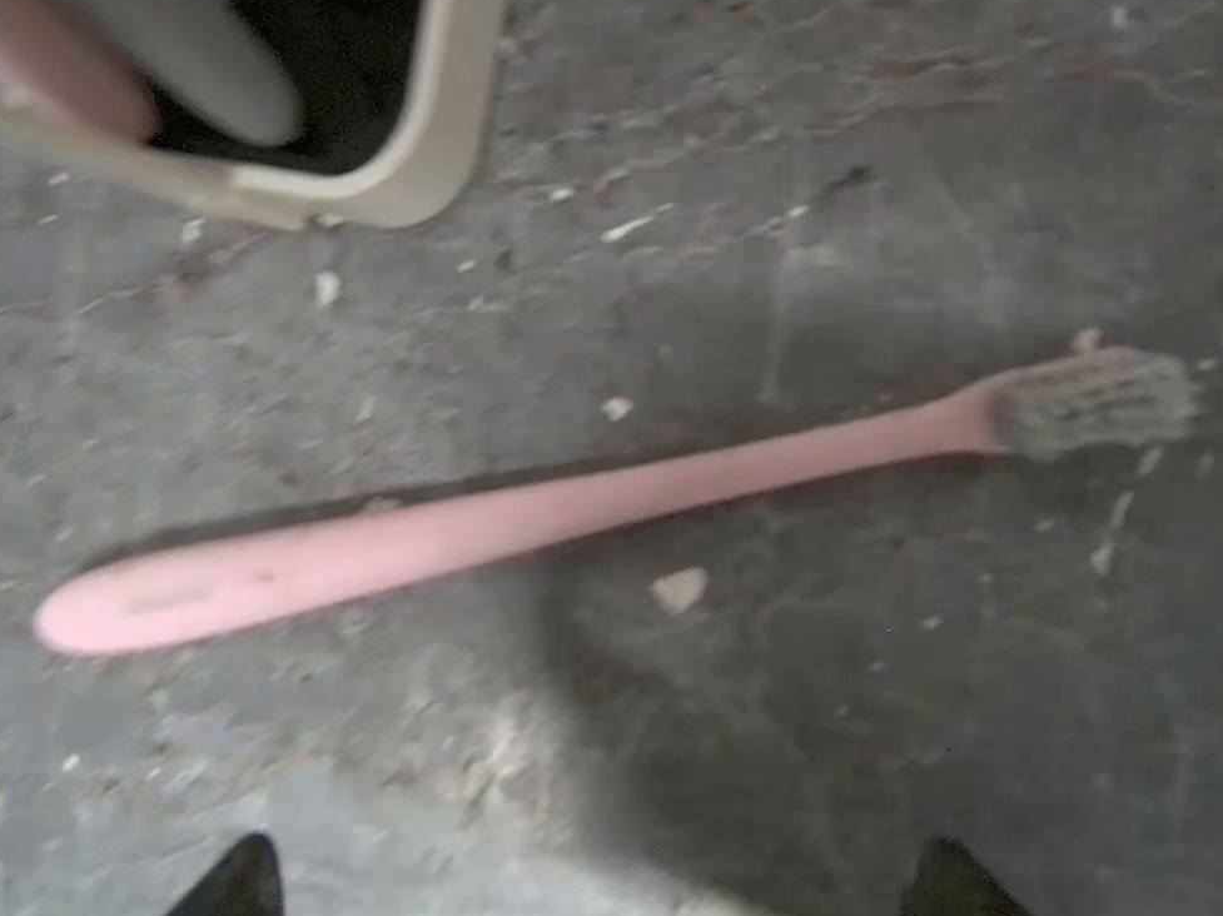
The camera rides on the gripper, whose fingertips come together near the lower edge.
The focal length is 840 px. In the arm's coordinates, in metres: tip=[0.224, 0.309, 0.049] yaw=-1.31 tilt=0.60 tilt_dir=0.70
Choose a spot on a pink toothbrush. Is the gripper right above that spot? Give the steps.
Pink toothbrush: pixel (1117, 396)
Spot straight below the gripper: (676, 769)
Error right in the image: about 0.060 m
Error up in the image: about 0.052 m
Image right, in the arm's axes = (cos(yaw), sin(yaw)) = (cos(-1.31), sin(-1.31)) = (0.258, -0.966)
Image up, in the arm's axes = (-sin(yaw), cos(yaw)) = (0.966, 0.258)
Move = error right * image right + error up * image up = 0.060 * (0.258, -0.966) + 0.052 * (0.966, 0.258) = (0.066, -0.045) m
New position = tip + move = (0.224, 0.309) + (0.066, -0.045) = (0.290, 0.264) m
Length of the move = sqrt(0.066^2 + (-0.045)^2) = 0.080 m
Lined up (within 0.02 m)? 0.080 >= 0.02, so no
